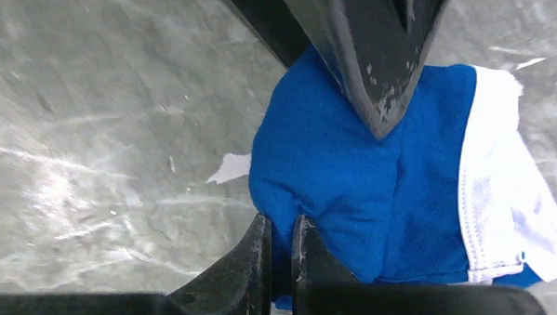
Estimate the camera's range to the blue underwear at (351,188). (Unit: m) 0.136 m
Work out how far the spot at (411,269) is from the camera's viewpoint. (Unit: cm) 14.5 cm
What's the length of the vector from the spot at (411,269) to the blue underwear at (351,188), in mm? 41 mm
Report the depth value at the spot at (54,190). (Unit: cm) 15.7 cm
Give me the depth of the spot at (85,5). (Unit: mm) 167 mm
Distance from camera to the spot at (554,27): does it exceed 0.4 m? nope
